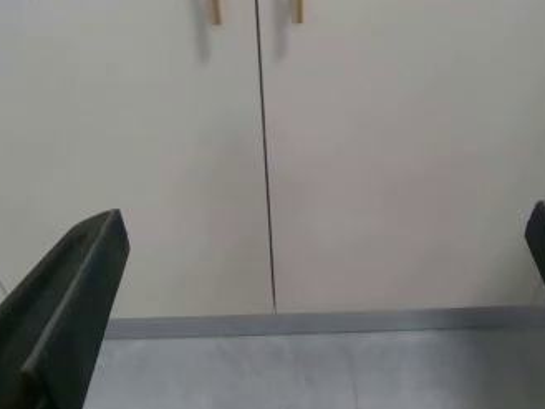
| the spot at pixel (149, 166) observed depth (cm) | 69.0 |
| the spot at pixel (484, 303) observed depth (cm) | 85.9 |
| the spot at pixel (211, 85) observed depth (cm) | 62.8 |
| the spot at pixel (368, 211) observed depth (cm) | 74.0 |
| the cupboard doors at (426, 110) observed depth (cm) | 65.0 |
